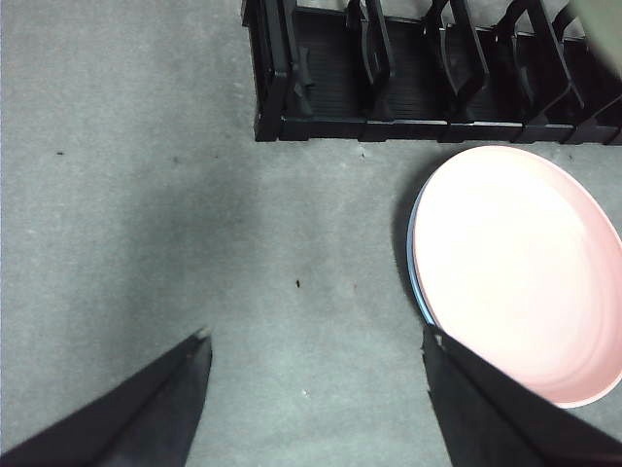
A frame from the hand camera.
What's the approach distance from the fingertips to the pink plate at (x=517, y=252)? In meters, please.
Close to 0.237 meters.
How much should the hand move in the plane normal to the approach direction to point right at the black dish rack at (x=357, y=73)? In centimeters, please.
It's 3.2 centimeters to the right and 6.7 centimeters up in the gripper's frame.
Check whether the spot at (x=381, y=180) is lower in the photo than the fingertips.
Nope.
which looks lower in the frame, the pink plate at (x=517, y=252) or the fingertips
In the frame, the fingertips appear lower than the pink plate at (x=517, y=252).
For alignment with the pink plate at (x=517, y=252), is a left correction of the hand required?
nope
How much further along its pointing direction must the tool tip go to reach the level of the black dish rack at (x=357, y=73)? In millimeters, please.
Looks like 300 millimeters.
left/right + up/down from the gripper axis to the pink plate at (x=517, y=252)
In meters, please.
Aligning the claw with the pink plate at (x=517, y=252) in the tool frame takes 0.165 meters to the right and 0.073 meters down.
